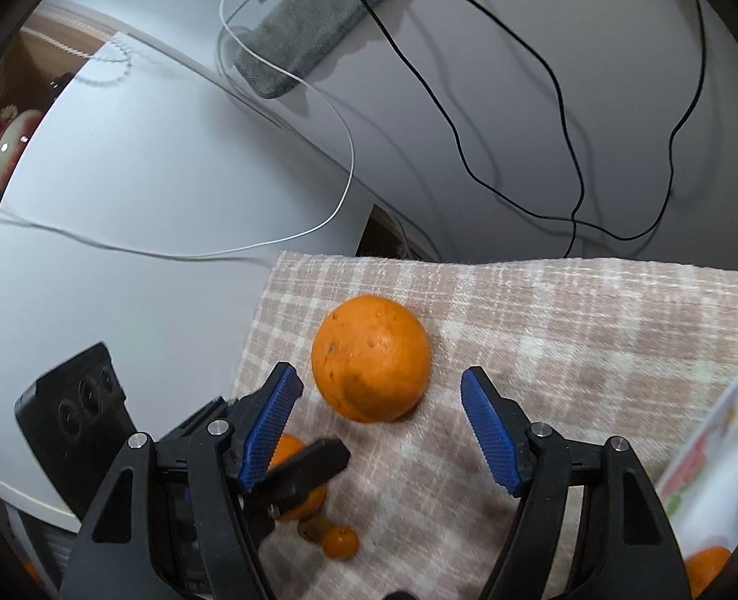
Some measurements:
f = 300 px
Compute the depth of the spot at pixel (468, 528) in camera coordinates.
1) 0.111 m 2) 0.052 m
1)
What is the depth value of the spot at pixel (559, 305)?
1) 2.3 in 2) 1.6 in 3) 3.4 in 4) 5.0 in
4)
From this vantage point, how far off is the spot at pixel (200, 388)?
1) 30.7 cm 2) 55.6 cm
1)
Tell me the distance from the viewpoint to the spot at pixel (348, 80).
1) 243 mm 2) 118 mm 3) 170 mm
1)
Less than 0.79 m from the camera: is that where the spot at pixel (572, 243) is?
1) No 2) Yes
2)
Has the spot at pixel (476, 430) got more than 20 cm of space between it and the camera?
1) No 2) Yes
1)
